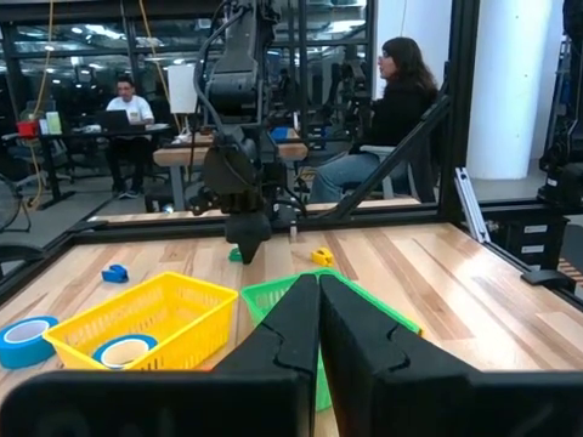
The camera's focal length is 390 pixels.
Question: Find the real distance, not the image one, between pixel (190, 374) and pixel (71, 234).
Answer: 80.1 cm.

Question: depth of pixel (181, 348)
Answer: 35.5 cm.

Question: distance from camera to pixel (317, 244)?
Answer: 68.7 cm.

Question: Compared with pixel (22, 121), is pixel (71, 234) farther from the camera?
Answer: Nope.

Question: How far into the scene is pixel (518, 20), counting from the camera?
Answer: 335.9 cm.

